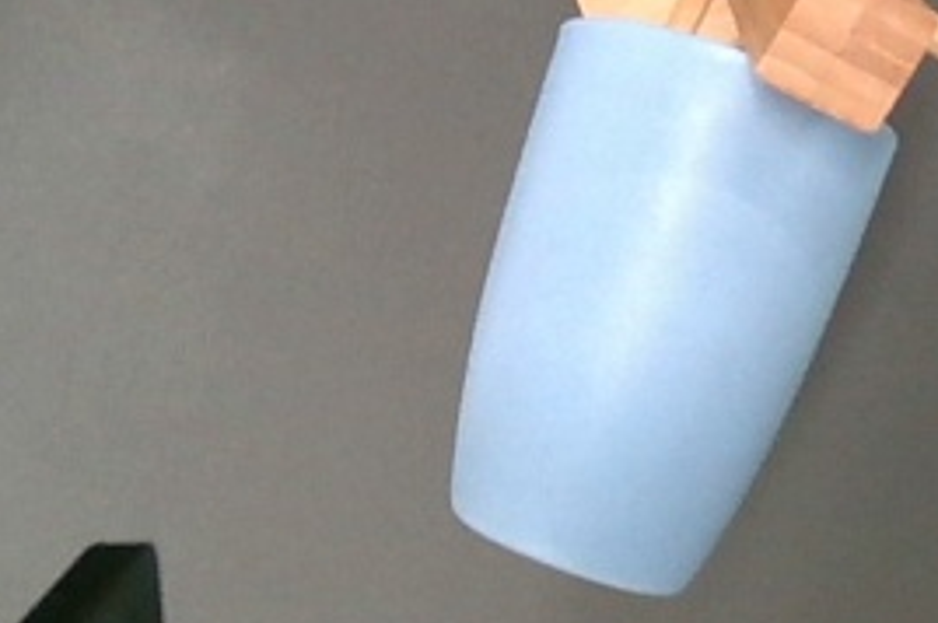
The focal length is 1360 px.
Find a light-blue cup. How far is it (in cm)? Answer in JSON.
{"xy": [687, 215], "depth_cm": 26.2}
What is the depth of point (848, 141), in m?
0.270
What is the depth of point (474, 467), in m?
0.277
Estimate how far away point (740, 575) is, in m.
0.665
